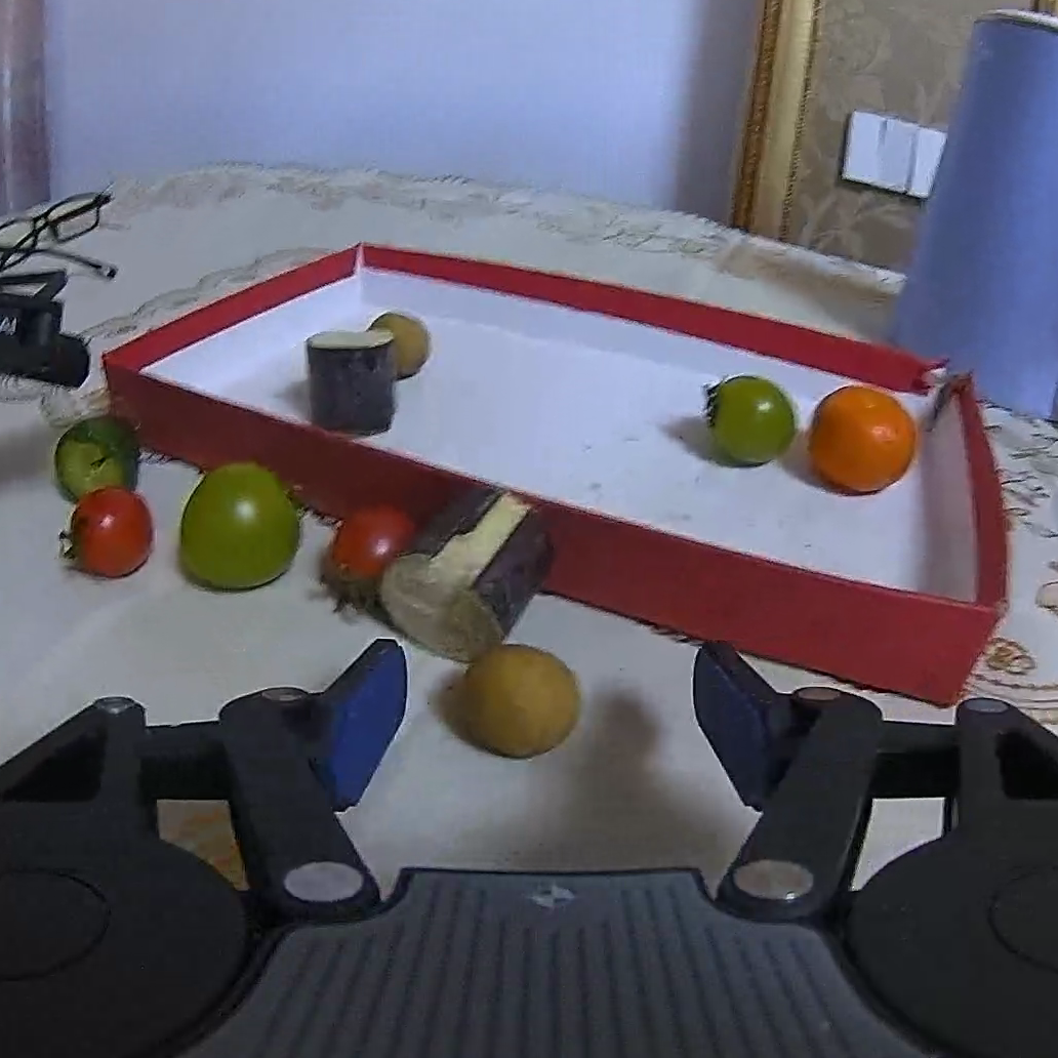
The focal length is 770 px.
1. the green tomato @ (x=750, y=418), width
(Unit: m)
0.036 m.
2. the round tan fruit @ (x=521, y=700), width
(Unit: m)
0.027 m.
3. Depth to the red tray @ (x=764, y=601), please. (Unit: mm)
188 mm.
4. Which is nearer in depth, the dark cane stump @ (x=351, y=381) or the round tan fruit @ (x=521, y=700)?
The round tan fruit.
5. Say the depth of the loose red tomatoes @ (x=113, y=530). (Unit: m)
0.193 m.
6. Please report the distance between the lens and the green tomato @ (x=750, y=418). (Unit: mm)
277 mm.
